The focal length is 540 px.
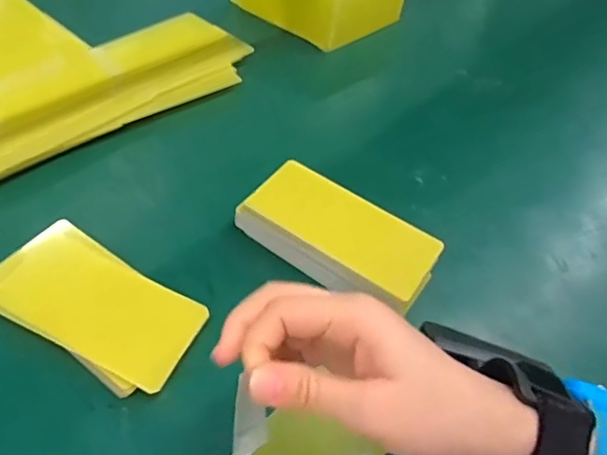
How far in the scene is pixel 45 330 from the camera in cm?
34.0

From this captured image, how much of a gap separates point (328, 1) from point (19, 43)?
337mm

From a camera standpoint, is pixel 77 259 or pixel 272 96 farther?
pixel 272 96

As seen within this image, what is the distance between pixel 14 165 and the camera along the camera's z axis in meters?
0.43

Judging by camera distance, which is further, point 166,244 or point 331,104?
point 331,104

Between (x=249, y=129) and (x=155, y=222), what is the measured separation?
0.15 m

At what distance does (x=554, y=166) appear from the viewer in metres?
0.58

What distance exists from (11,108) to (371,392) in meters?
0.41

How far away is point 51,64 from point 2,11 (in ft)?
0.37

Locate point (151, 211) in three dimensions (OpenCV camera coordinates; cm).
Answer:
(-13.2, -1.4, 44.9)

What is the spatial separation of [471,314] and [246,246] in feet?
0.60

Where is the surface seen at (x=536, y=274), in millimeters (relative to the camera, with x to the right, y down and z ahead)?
(190, 38, 467)

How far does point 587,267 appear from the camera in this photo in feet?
1.58

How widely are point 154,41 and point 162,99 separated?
83 mm

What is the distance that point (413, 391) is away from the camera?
232mm

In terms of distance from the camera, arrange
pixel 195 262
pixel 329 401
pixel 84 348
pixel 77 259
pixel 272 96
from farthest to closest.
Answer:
pixel 272 96
pixel 195 262
pixel 77 259
pixel 84 348
pixel 329 401

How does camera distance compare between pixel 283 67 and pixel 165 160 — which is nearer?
pixel 165 160

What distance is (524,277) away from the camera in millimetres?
463

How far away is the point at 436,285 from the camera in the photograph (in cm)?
43.8

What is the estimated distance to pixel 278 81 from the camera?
1.916ft

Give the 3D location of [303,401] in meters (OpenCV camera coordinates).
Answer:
(-0.001, 0.072, 0.230)

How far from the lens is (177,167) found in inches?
19.02

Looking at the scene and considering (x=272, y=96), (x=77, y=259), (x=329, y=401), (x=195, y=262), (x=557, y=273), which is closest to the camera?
(x=329, y=401)
